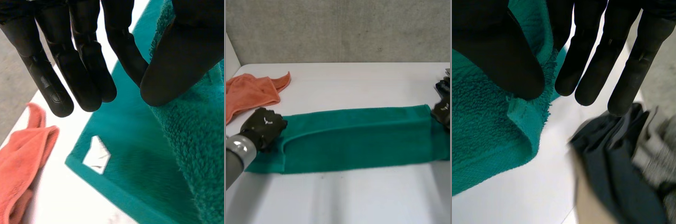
Query: Depth check: which is nearer the camera, the point at (10,107) or the point at (94,180)?
Result: point at (94,180)
Query: Depth check: which is nearer the camera, the point at (84,132) or the point at (60,211)?
Result: point at (60,211)
Query: Depth check: which is nearer the camera, the point at (127,138) or the point at (163,204)?
Result: point at (163,204)
Query: distance camera the white label @ (97,154)
Report lengths in inches.
Result: 10.3
Query: Range to the point at (105,174), in inches?
Result: 9.1
Query: Tell me the distance between the point at (127,138) and the white label @ (97,154). Report lengths in inches.
Result: 2.1
Query: What distance is there between the point at (94,180) and the point at (10,107), in inches?
Result: 20.6
